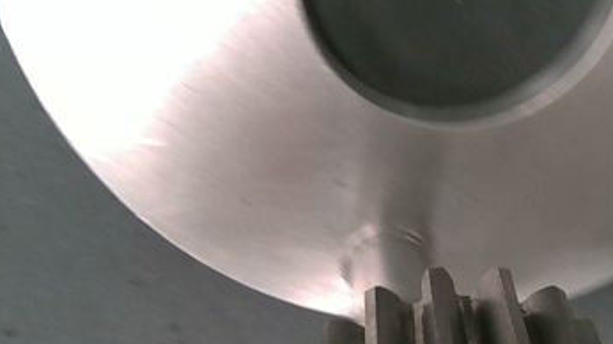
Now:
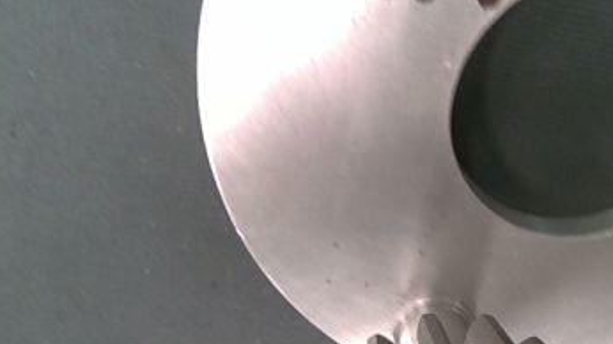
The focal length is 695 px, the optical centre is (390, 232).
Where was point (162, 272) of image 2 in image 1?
out of view
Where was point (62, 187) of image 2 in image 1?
out of view
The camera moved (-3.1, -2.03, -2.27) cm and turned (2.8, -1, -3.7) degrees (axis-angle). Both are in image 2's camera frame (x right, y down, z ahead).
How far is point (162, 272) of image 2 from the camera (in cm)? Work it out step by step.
Match in image 1: out of view, so can't triangulate
Estimated depth ≈ 14.8 cm
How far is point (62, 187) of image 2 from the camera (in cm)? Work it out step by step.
Match in image 1: out of view, so can't triangulate
Estimated depth ≈ 13.7 cm
